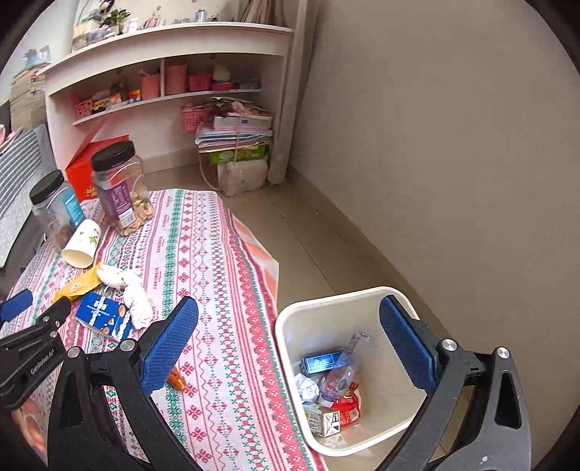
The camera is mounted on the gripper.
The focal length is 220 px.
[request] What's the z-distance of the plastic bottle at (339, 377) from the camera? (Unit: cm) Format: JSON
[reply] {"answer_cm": 38.2}
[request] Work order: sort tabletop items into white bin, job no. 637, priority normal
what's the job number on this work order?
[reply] Job no. 637
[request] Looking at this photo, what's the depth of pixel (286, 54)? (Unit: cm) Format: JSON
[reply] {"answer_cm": 66.5}
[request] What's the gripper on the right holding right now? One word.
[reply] Nothing
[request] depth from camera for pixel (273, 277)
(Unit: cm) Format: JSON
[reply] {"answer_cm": 44.3}
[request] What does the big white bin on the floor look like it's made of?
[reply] It looks like it's made of plastic.
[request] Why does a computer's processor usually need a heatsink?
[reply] It draws heat away from the chip so it doesn't overheat.
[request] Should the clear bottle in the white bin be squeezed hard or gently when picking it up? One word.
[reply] Gently
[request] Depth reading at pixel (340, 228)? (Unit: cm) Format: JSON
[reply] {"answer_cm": 83.2}
